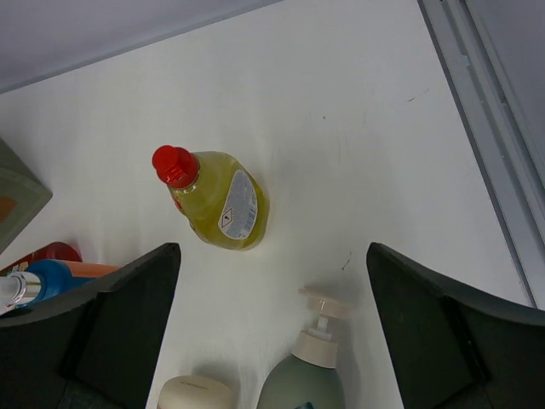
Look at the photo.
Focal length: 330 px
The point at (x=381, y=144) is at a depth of 415 mm.
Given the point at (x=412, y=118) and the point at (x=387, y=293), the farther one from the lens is the point at (x=412, y=118).
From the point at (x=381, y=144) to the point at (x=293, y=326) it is 245 mm.
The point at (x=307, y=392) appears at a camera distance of 311 mm.
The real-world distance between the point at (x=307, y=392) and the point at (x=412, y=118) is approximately 335 mm.
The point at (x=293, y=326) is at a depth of 384 mm.
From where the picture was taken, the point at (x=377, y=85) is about 435 mm away.
